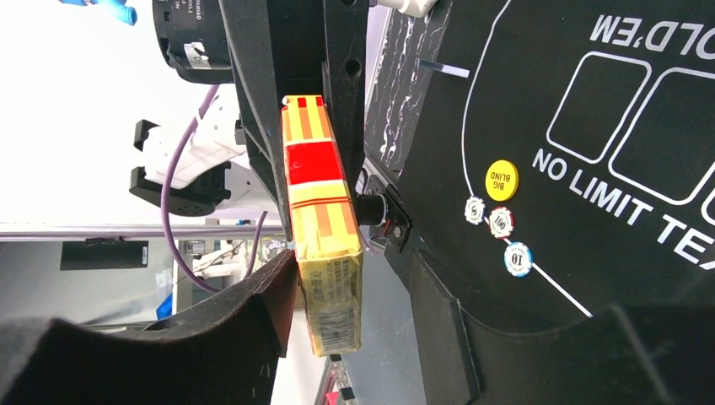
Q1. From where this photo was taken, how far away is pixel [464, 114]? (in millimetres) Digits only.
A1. 524

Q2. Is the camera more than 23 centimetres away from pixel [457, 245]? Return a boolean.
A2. True

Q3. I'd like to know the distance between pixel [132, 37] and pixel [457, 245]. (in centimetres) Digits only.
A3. 71.6

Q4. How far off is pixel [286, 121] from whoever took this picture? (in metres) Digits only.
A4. 0.159

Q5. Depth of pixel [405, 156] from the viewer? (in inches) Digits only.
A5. 26.7

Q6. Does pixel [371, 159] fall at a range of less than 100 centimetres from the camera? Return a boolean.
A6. True

